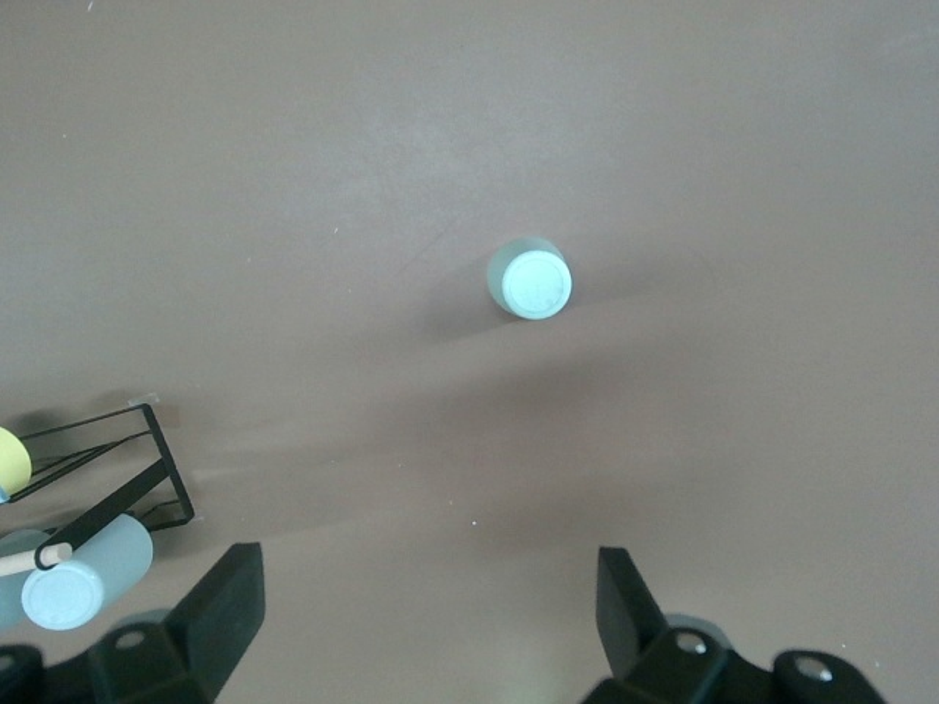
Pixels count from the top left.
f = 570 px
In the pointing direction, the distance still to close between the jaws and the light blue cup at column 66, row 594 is 254 millimeters.
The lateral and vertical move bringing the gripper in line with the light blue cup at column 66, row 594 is 298 millimeters to the left and 155 millimeters down.
